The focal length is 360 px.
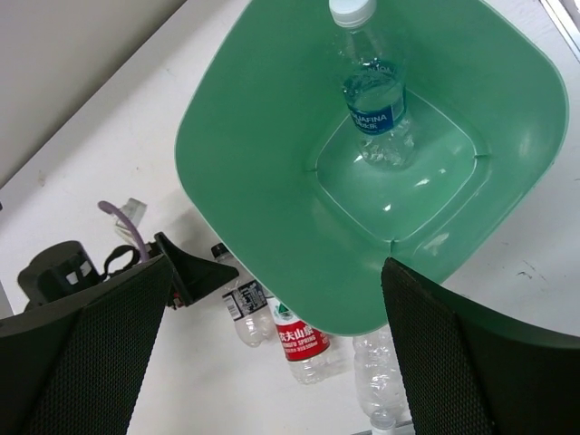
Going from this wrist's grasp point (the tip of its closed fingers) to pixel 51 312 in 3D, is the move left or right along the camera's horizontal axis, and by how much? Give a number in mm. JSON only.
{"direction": "left", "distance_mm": 53}

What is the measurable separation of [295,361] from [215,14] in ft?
1.69

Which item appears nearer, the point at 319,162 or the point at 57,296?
the point at 57,296

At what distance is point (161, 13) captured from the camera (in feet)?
1.83

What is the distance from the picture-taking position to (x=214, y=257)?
0.57 metres

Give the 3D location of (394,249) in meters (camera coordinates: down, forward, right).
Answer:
(0.034, 0.455, 0.134)

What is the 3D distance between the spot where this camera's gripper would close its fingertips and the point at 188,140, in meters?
0.16

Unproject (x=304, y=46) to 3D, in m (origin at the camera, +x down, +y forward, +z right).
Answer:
(-0.145, 0.290, 0.011)

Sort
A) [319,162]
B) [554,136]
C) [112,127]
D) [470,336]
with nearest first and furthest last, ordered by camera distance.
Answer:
[470,336]
[554,136]
[319,162]
[112,127]

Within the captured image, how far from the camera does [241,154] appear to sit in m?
0.33

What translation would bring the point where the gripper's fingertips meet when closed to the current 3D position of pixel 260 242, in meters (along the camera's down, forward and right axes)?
(-0.001, 0.138, -0.018)

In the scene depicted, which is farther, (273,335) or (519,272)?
(273,335)

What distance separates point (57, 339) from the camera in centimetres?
7.8

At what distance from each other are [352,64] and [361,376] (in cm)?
40.5

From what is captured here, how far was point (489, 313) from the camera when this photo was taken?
8.8 centimetres

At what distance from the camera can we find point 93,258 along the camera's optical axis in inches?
27.12

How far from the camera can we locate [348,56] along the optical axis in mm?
310

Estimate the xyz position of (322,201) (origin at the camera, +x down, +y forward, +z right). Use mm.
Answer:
(-29, 481, 43)

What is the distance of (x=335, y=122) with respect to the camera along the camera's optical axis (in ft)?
1.52

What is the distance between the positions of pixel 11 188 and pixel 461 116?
88.9 centimetres

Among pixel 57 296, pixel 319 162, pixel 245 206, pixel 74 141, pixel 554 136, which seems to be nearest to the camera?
pixel 554 136

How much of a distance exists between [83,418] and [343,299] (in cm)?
19.8

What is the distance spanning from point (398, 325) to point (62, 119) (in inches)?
30.00

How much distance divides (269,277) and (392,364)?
312 millimetres

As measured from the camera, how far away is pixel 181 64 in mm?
562

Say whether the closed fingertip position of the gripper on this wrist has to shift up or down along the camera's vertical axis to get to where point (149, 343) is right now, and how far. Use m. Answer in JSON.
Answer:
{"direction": "down", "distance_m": 0.027}

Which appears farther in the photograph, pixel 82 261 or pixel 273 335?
pixel 273 335
